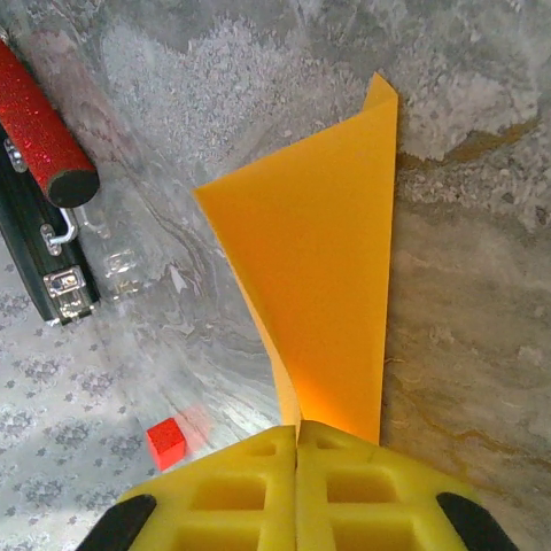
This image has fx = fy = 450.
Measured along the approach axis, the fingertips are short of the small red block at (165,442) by 0.263 meters.
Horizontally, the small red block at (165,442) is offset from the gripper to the left.
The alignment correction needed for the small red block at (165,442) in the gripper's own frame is 0.126 meters left and 0.268 meters down.
